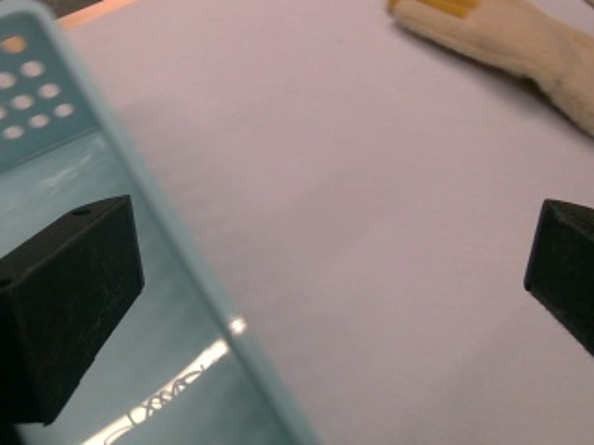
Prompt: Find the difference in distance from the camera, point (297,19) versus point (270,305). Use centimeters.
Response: About 9.9 centimetres

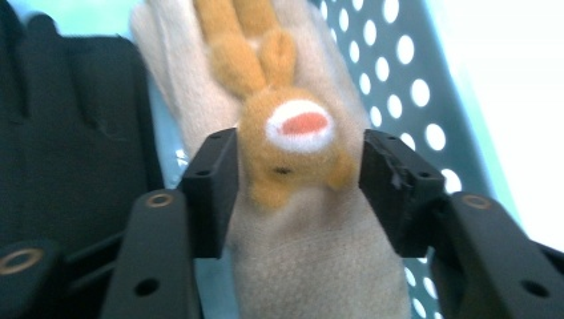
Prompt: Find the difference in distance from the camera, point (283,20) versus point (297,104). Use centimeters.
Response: About 2.8 centimetres

